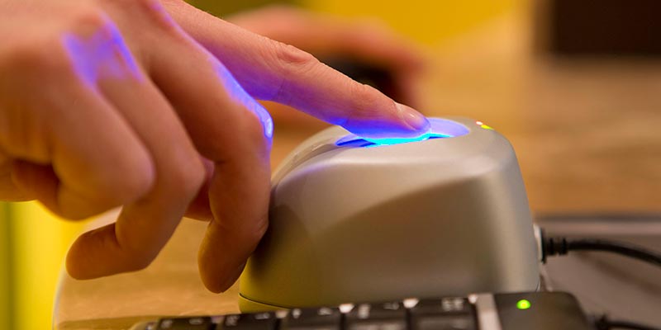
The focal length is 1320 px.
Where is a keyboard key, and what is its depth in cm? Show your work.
Location: (444, 306)
Endpoints: (411, 308), (472, 305)
Apparent span = sqrt((472 - 411)**2 + (308 - 305)**2) = 61 px
Physical span ~ 1.5 cm
Distance = focal length * physical span / apparent span = 1320 * 1.5 / 61 = 32.5 cm
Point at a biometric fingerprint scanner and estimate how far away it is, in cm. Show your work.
Location: (433, 133)
Endpoints: (335, 144), (466, 128)
Apparent span = sqrt((466 - 335)**2 + (144 - 128)**2) = 132 px
Physical span ~ 3.8 cm
Distance = focal length * physical span / apparent span = 1320 * 3.8 / 132 = 38.0 cm
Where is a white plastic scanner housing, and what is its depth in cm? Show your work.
Location: (393, 223)
Endpoints: (259, 245), (527, 203)
Apparent span = sqrt((527 - 259)**2 + (245 - 203)**2) = 271 px
Physical span ~ 7.1 cm
Distance = focal length * physical span / apparent span = 1320 * 7.1 / 271 = 34.6 cm
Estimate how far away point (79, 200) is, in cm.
31.7
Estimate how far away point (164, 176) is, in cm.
32.3
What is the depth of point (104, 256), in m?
0.347
